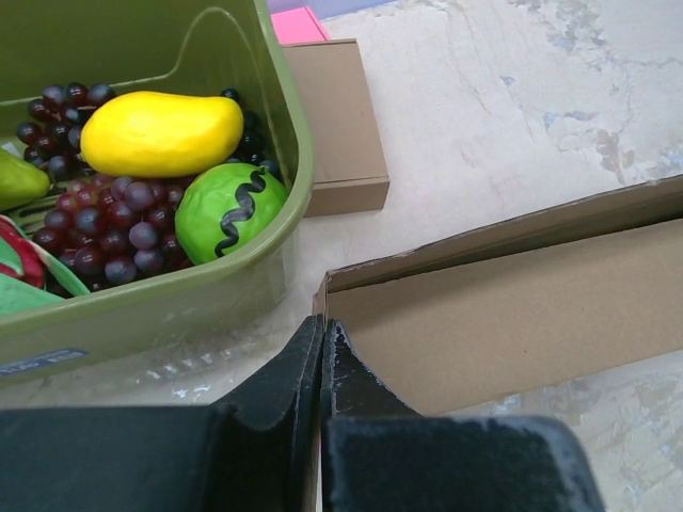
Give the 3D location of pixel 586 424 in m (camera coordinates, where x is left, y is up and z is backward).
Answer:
(-0.198, -0.137, -0.342)

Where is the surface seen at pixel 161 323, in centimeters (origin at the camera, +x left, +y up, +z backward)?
(12.1, -4.2, -26.8)

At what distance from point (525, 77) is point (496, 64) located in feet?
0.126

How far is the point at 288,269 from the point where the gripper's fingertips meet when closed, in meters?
0.176

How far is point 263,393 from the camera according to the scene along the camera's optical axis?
82mm

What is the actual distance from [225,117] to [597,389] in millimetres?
379

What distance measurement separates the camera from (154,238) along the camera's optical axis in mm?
292

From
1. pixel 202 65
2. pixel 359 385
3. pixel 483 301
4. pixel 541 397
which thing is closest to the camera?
pixel 359 385

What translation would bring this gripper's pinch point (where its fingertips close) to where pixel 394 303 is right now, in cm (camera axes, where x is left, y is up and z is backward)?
(-2.9, 0.5, -3.8)

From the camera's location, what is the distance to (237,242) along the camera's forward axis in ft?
0.839

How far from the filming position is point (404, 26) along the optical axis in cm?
52.9

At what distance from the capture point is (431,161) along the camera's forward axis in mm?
443

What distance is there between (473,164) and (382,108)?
0.120 m

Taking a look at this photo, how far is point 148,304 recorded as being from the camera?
0.223m

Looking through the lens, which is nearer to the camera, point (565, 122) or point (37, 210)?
point (37, 210)

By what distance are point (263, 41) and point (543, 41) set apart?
42.4 centimetres

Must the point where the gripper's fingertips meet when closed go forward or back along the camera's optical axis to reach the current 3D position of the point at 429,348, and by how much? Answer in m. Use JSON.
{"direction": "forward", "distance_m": 0.032}

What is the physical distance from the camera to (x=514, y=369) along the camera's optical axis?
7.05 inches

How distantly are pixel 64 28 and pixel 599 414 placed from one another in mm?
546

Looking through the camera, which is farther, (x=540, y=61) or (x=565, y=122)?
(x=540, y=61)

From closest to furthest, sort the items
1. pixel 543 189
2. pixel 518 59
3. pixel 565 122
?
pixel 543 189 → pixel 565 122 → pixel 518 59

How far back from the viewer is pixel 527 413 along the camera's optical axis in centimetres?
34.3

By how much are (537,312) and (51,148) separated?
0.405 metres

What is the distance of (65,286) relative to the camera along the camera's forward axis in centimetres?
28.9

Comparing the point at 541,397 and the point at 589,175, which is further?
the point at 589,175

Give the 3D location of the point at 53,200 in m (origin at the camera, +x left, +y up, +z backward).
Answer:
(0.271, 0.055, -0.378)

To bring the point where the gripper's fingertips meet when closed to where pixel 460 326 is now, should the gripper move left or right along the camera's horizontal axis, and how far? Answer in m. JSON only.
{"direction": "right", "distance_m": 0.058}
